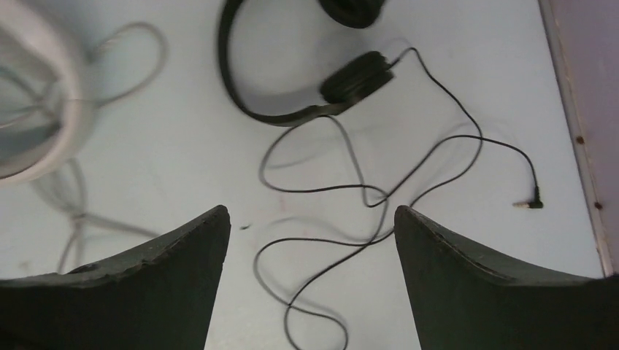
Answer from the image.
Trimming one side off the image so that the plug @ (533, 204) stays in, which side goes, the right or left?
left
Seen by the camera, which item is not farther right, the plug @ (533, 204) or the black headphones @ (364, 74)?
the black headphones
Which direction, right or left, in the camera's frame, would you tell someone to slide the gripper so it sits level with the black headphones @ (364, 74) side to side?
right
